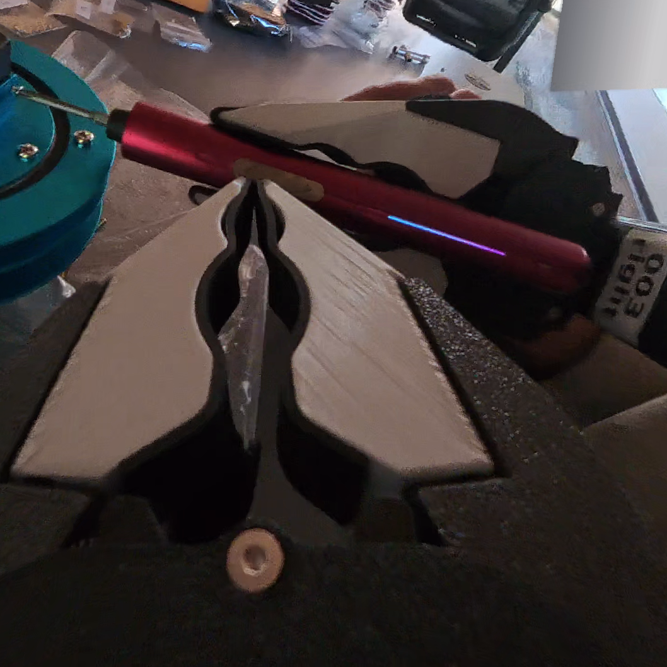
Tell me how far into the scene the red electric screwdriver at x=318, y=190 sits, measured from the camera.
I'd say 16.0cm.

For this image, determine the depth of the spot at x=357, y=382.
Around 8.0cm.

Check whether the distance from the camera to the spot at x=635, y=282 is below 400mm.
Yep.

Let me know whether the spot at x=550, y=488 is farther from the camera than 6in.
Nope.

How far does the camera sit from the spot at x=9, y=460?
I'd estimate 6.4cm.

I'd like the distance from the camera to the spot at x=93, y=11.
Around 32.0cm.

